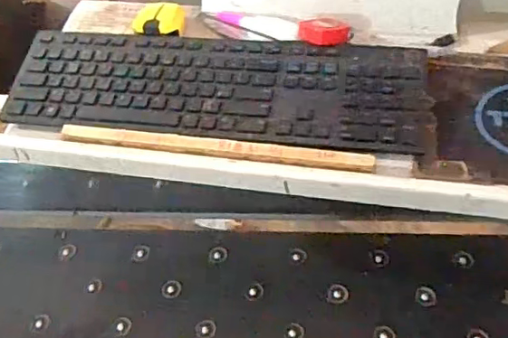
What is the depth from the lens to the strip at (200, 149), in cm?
53.7
